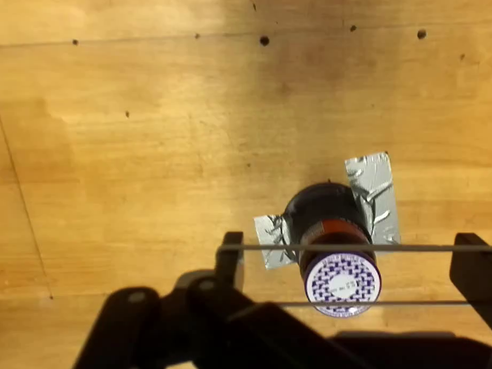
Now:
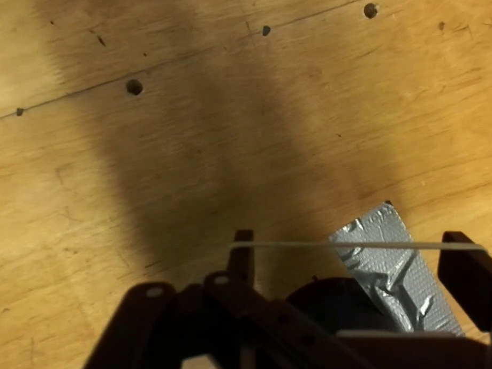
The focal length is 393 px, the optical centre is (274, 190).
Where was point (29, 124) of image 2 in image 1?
[199, 45]
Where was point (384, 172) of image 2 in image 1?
[391, 135]
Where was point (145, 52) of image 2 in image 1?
[277, 21]
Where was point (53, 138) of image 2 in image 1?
[211, 57]
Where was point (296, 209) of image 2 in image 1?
[332, 140]
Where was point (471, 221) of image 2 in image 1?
[429, 178]
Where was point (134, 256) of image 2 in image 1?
[235, 136]
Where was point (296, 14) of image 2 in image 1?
[374, 23]
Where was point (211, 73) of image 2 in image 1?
[311, 45]
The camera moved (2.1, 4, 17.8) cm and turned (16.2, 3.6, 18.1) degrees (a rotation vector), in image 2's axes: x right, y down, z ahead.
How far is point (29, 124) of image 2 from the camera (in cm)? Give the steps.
Match in image 1: (199, 45)
Lens distortion: small
With the camera's turn undone = (199, 45) rotated by (-16.2, -3.6, -18.1) degrees = (155, 192)
Disparity in x = 155 - 29 = 126 px
Pixels from centre = 155 - 274 = -119 px
Depth = (focal length * move right - pixels from centre * move ahead) / disparity = (393 * 2.1 - (-119) * 17.8) / 126 = (825.3 - (-2118.2)) / 126 = 2943.5 / 126 = 23.4 cm
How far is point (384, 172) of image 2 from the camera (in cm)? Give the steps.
Match in image 1: (391, 135)
Lens distortion: small
With the camera's turn undone = (391, 135) rotated by (-16.2, -3.6, -18.1) degrees = (359, 216)
Disparity in y = 216 - 172 = 44 px
Pixels from centre = 216 - 190 = 26 px
Depth = (focal length * move down - pixels from centre * move ahead) / disparity = (393 * 4 - 26 * 17.8) / 44 = (1572 - 462.8) / 44 = 1109.2 / 44 = 25.2 cm
